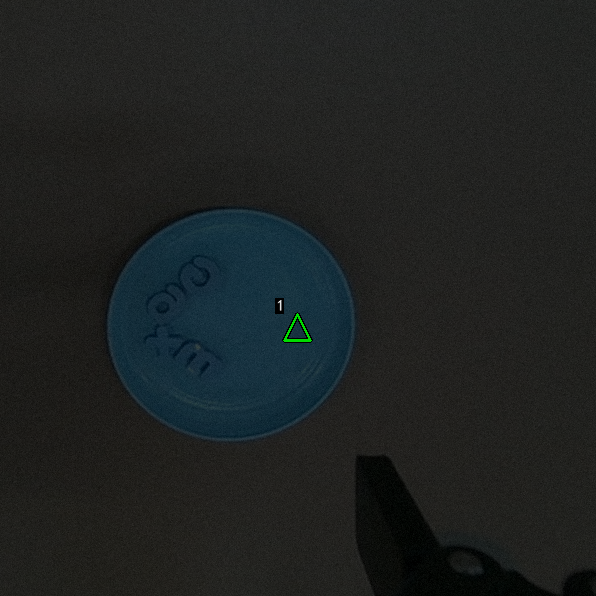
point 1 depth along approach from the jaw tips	37.7 centimeters.
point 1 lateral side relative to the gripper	Right.
